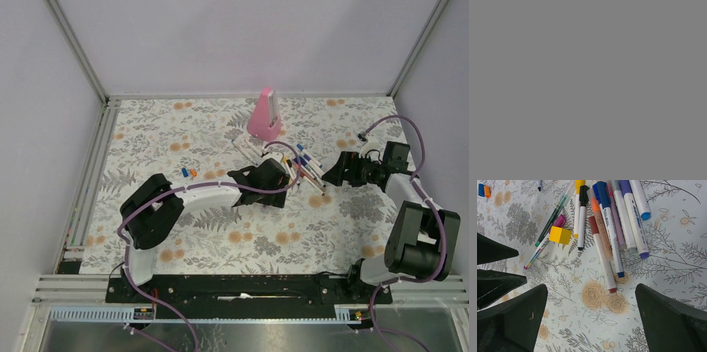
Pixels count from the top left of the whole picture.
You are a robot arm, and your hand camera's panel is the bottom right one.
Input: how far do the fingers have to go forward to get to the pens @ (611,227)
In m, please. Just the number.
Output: 0.098
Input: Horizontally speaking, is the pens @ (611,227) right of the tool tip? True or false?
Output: true
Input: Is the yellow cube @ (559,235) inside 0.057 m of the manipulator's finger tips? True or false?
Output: false
